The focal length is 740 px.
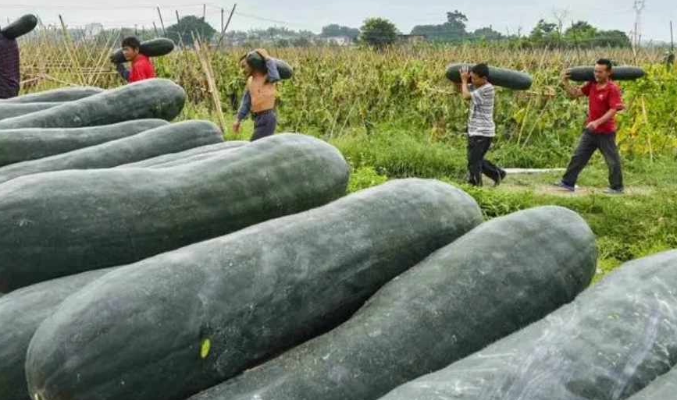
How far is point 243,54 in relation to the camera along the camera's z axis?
84.6ft

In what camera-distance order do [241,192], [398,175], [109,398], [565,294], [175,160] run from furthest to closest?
1. [398,175]
2. [175,160]
3. [241,192]
4. [565,294]
5. [109,398]

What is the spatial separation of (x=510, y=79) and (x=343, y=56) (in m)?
16.7

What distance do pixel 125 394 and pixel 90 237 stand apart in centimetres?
71

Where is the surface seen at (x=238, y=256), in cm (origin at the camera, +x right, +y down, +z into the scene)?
(-27, 15, 202)

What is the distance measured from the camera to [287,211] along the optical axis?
2689 millimetres

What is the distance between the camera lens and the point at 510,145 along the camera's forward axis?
606 inches

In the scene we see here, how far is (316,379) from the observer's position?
1.81 metres

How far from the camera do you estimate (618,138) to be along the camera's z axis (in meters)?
14.6

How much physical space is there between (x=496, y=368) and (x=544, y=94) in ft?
48.6

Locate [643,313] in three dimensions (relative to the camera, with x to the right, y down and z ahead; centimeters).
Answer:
(74, 28, 182)

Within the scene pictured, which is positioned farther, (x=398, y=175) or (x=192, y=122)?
(x=398, y=175)

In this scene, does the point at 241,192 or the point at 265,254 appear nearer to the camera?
the point at 265,254

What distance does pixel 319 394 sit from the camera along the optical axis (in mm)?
1779

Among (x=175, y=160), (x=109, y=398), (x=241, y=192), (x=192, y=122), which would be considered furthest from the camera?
(x=192, y=122)

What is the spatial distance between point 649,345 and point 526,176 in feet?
38.9

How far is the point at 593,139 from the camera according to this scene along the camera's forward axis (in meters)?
11.6

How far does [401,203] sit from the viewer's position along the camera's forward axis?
243 centimetres

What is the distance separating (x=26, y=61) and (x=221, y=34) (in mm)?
12577

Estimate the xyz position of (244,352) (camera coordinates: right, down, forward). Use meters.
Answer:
(-0.25, 0.40, 1.93)

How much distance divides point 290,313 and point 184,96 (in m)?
2.59

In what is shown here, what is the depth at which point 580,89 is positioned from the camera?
12.1 metres

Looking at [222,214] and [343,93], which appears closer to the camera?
[222,214]
